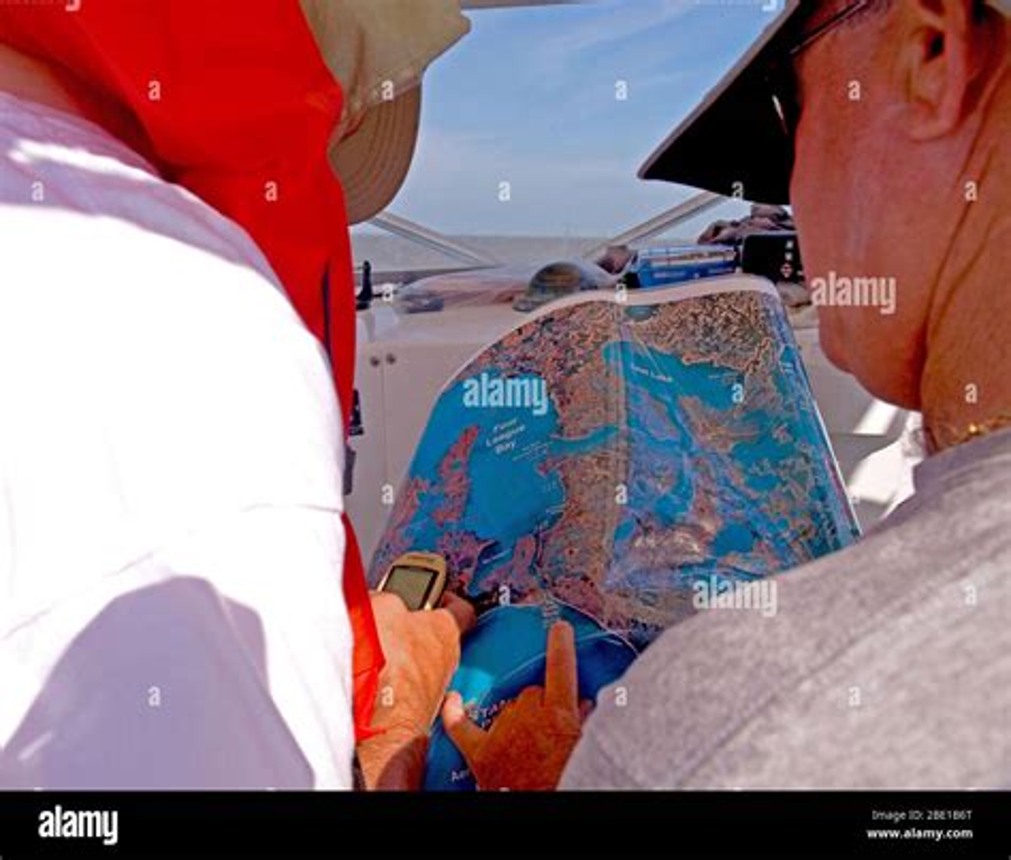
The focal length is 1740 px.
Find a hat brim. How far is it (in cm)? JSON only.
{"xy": [378, 156], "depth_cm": 133.8}
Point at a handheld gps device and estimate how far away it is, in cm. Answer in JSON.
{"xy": [416, 579], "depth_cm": 138.8}
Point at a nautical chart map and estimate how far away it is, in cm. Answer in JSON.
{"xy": [615, 479], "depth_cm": 137.9}
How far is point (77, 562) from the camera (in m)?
0.840
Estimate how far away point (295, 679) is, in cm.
86.6
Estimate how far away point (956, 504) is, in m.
0.804
